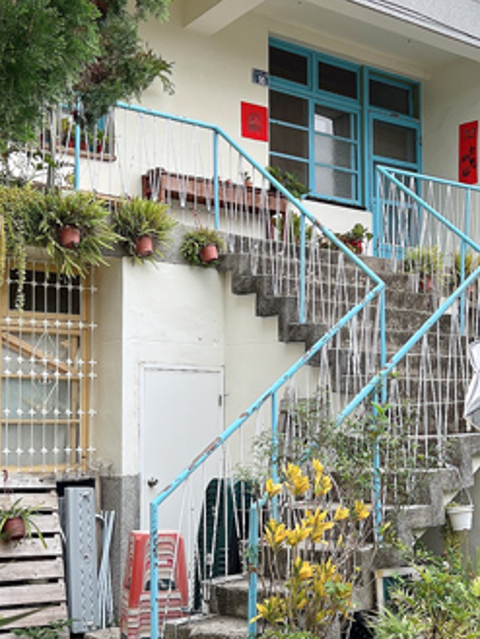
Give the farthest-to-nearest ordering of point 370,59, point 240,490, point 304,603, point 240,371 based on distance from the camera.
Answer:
1. point 370,59
2. point 240,371
3. point 240,490
4. point 304,603

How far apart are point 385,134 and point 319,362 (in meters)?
5.67

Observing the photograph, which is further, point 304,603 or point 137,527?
point 137,527

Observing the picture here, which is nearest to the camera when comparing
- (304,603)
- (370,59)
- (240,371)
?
(304,603)

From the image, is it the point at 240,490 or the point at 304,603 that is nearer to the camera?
the point at 304,603

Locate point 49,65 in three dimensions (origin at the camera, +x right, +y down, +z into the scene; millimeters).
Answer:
(-610, -825, 3682)

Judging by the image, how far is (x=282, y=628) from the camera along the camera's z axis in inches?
232

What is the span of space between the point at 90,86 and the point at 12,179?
6.95ft

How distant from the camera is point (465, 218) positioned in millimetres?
12706

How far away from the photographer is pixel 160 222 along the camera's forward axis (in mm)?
9086

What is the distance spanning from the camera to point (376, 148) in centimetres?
1333

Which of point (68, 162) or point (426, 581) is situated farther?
point (68, 162)

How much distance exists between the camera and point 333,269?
9.77m

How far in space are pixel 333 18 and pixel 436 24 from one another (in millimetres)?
1162

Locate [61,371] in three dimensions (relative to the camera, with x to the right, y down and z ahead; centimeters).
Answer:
(-145, 44, 917)

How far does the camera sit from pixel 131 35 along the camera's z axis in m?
4.42

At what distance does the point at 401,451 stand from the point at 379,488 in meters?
0.30

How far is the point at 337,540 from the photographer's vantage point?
6399 mm

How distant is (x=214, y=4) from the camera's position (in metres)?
10.8

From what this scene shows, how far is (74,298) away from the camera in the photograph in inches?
371

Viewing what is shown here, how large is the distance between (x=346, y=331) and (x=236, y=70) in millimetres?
4232

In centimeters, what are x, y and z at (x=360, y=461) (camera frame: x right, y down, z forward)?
(72, 85, 647)

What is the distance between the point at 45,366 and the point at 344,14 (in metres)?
5.41
